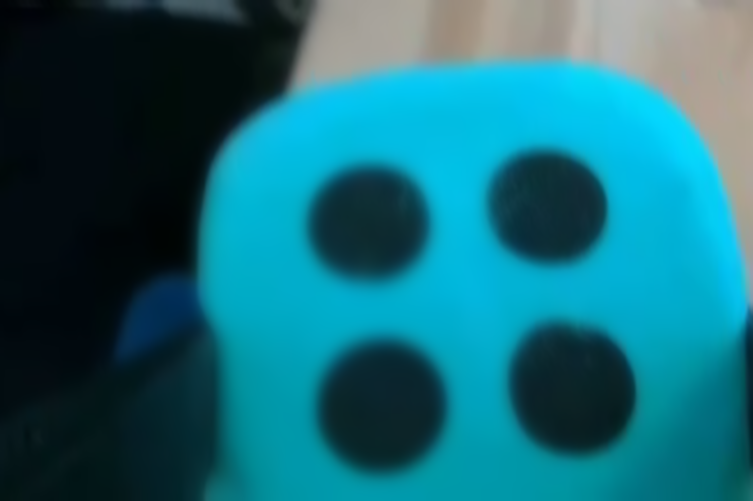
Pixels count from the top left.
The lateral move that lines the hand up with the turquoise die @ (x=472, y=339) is 0.4 cm left.
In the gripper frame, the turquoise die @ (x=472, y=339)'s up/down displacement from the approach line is 0.7 cm up.
